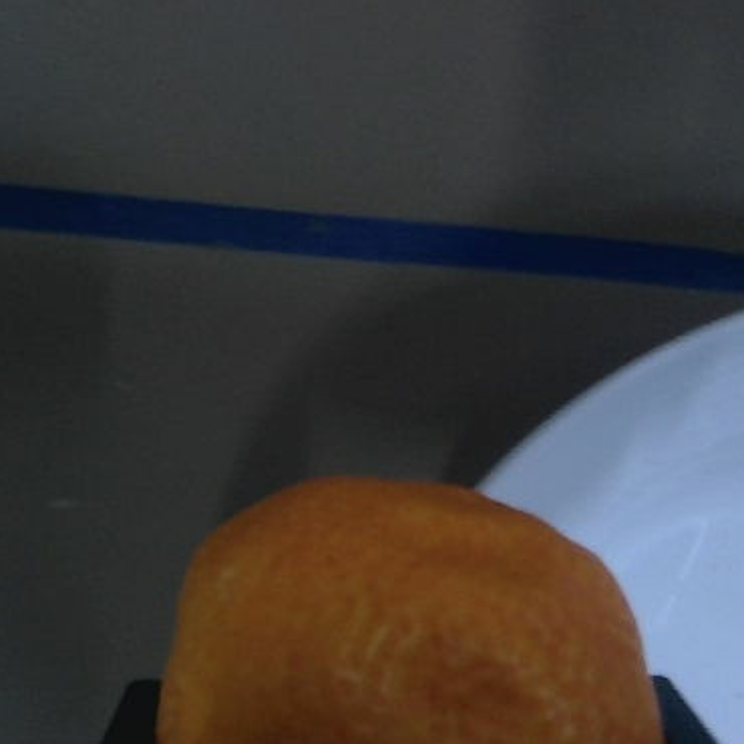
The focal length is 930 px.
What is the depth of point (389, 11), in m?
0.20
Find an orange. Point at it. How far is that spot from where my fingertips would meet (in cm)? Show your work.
Where the fingertips would meet: at (391, 720), depth: about 16.0 cm
Orange: at (405, 682), depth: about 12.7 cm
Ahead = object depth - fingertip depth = 12.7 - 16.0 = -3.3 cm
Right of the fingertips: about -0.1 cm
Down from the fingertips: about -1.7 cm
Straight-line distance = sqrt(ahead^2 + right^2 + down^2) = sqrt((-3.3)^2 + (-0.1)^2 + (-1.7)^2) = 3.7 cm
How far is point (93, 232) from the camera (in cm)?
21.2
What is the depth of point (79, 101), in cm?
20.2
